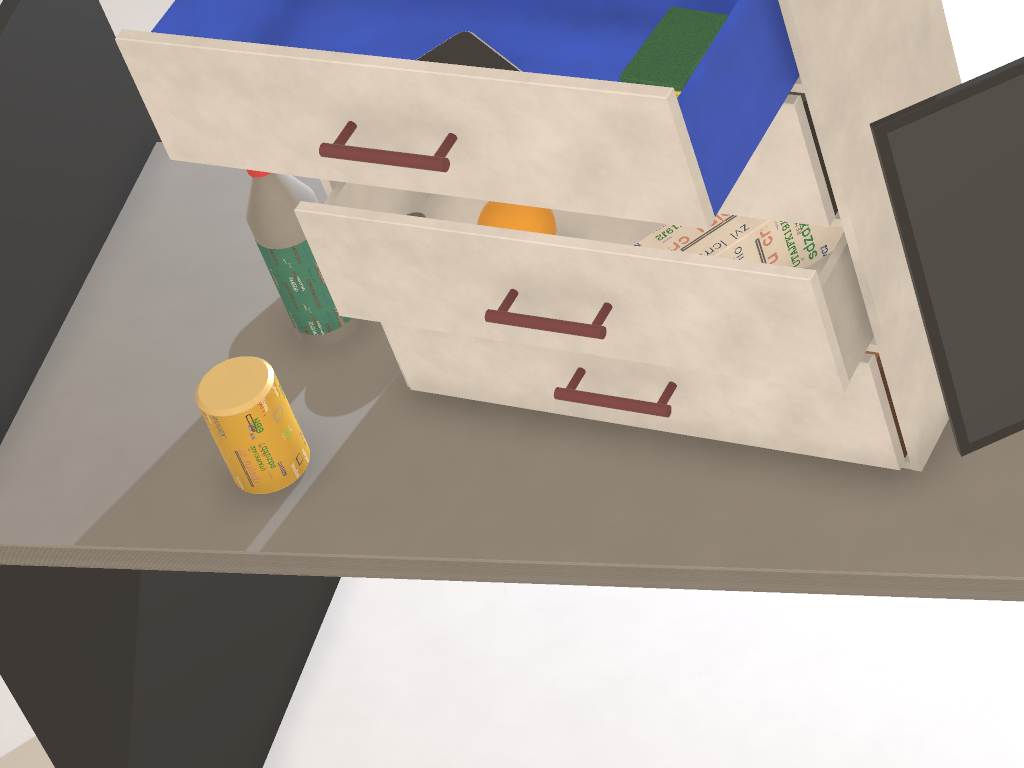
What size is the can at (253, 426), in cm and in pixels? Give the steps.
True size ≈ 12.6 cm
Opposite edges: (223, 361), (283, 488)
Size in the image = √((283 − 223)² + (488 − 361)²) = 140 px
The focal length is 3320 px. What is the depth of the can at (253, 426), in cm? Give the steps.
Distance = focal length × true size / size in the image = 3320 × 12.6 / 140 = 298.8 cm
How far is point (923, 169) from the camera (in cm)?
249.3
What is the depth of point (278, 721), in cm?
369.1
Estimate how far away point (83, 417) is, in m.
3.145
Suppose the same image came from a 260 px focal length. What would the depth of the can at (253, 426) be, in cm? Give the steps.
Distance = focal length × true size / size in the image = 260 × 12.6 / 140 = 23.4 cm
